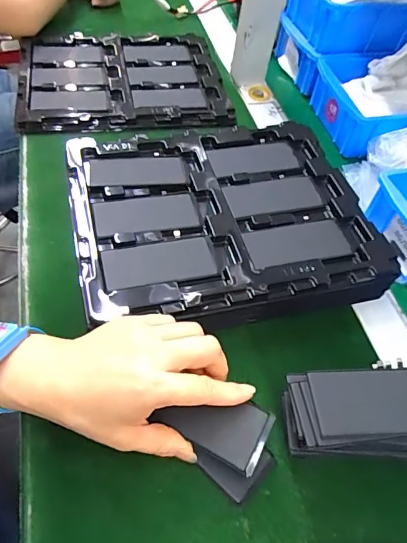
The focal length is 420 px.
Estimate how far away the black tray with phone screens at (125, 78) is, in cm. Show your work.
Edge pixels: (17, 89), (223, 82)
Actual span ≈ 28.4 cm
Apparent span = √((223 - 17)² + (89 - 82)²) = 206 px
Distance = focal length × actual span / apparent span = 420 × 28.4 / 206 = 57.9 cm
